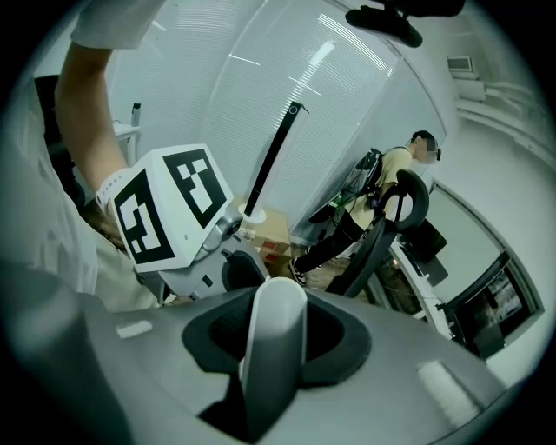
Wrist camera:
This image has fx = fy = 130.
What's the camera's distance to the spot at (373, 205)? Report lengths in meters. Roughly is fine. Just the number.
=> 0.82
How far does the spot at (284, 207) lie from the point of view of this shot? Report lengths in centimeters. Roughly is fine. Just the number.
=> 135
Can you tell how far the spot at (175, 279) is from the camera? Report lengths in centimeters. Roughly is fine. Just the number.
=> 8
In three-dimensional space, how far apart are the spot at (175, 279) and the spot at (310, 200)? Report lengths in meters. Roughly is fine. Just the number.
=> 1.34
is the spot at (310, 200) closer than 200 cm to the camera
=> yes
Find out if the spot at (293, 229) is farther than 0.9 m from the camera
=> yes
